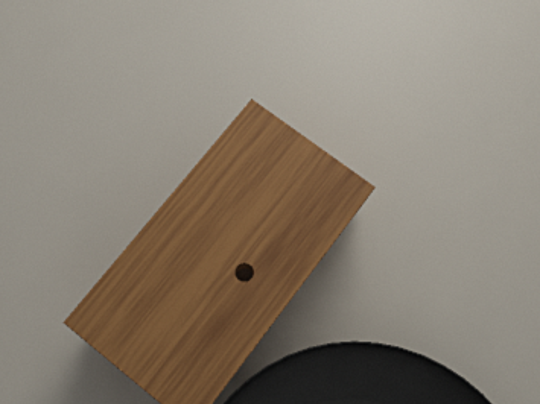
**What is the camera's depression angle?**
Around 74°

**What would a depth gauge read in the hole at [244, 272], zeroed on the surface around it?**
Around 2.1cm

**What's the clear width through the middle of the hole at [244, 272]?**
Around 1.2cm

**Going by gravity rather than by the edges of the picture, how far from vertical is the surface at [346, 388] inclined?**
Around 67°

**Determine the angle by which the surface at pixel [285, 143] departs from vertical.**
Around 90°

